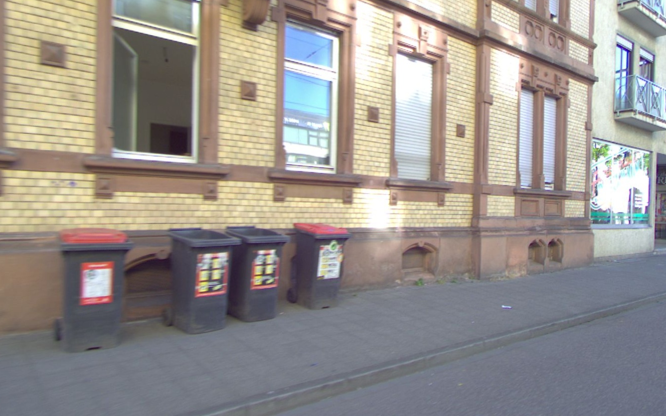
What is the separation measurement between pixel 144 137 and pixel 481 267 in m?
7.55

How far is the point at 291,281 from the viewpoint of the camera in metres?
6.87

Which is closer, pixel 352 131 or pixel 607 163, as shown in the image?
pixel 352 131

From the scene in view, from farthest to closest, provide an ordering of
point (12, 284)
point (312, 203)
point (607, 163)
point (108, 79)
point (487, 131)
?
1. point (607, 163)
2. point (487, 131)
3. point (312, 203)
4. point (108, 79)
5. point (12, 284)

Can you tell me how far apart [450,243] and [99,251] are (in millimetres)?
6176

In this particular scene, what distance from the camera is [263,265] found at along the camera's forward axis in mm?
5840

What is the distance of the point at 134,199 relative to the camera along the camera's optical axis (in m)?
5.72

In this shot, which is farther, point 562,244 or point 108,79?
point 562,244

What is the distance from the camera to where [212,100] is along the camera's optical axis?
20.5 feet

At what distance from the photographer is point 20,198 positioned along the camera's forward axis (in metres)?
5.03

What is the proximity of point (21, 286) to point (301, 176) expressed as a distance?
11.5 feet

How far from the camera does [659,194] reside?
1541cm

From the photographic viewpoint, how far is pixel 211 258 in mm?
5238

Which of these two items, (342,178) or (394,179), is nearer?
(342,178)

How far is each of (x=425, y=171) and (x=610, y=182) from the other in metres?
7.46

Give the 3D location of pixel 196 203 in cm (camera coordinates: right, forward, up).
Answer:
(-168, 614, 6)

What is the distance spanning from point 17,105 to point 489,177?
25.4 feet

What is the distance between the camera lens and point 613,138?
44.3ft

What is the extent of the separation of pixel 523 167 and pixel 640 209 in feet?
24.8

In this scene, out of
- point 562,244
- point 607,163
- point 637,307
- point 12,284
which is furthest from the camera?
point 607,163

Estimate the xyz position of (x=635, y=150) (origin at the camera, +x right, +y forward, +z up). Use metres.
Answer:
(9.00, 14.41, 1.65)

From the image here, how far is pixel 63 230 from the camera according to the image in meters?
5.00

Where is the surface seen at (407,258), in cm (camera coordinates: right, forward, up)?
(130, 863, -85)
